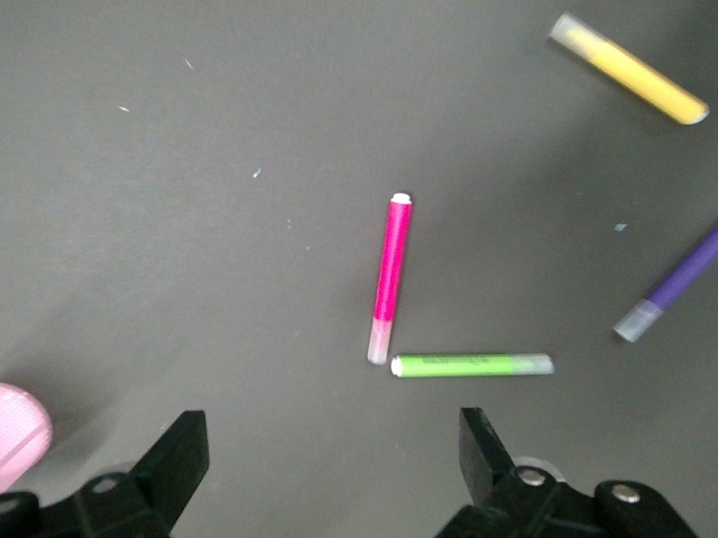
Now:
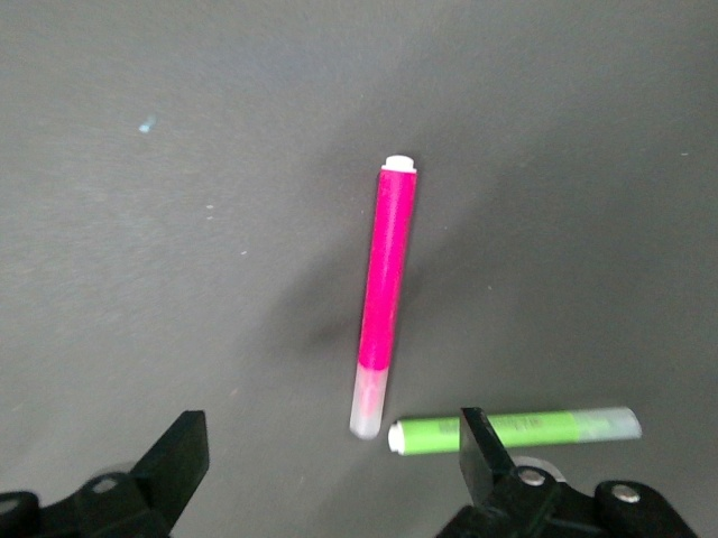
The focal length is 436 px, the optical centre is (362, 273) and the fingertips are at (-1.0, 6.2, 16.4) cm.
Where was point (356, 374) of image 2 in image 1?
[372, 323]
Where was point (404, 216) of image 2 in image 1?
[403, 230]
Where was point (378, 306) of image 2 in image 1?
[387, 284]
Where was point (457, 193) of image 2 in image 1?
[436, 215]
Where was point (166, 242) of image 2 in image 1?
[262, 241]
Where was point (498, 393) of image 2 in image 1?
[460, 339]
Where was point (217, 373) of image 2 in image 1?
[287, 322]
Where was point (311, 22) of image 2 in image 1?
[352, 117]
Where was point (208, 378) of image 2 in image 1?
[281, 325]
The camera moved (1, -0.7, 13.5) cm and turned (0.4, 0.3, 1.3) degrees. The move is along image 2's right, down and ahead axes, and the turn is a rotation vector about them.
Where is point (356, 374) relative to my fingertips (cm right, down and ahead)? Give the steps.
Match in image 1: (372, 323)
Lens distortion: small
With the camera's turn undone = (372, 323) rotated by (-0.4, -0.3, -1.3) degrees = (371, 326)
Parallax in y = 326 - 374 = -48 px
Pixels from centre = 326 - 273 = 53 px
Depth = (focal length × move down - pixels from centre × move ahead) / parallax = (436 × (-0.7) - 53 × 13.5) / (-48) = (-305.2 - 715.5) / (-48) = -1020.7 / (-48) = 21.3 cm
Right of the camera = (x - centre x) × depth / focal length = (356 - 362) × 21.3 / 436 = -0.3 cm
Down from the camera = (y - centre y) × depth / focal length = (374 - 273) × 21.3 / 436 = 4.9 cm
Offset = (right, down, depth) - fingertips = (-0.3, 4.9, 21.3) - (-1.0, 6.2, 16.4) = (0.7, -1.3, 4.9) cm
Between the fingers? no
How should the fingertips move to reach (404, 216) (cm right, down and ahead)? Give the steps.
Match in image 1: (403, 230)
Lens distortion: small, but the shift is too small to rely on once the turn is undone
Depth ≈ 19.1 cm
Right of the camera = (x - centre x) × depth / focal length = (404 - 362) × 19.1 / 436 = 1.8 cm
Down from the camera = (y - centre y) × depth / focal length = (216 - 273) × 19.1 / 436 = -2.5 cm
Offset = (right, down, depth) - fingertips = (1.8, -2.5, 19.1) - (-1.0, 6.2, 16.4) = (2.8, -8.7, 2.7) cm
Between the fingers? no
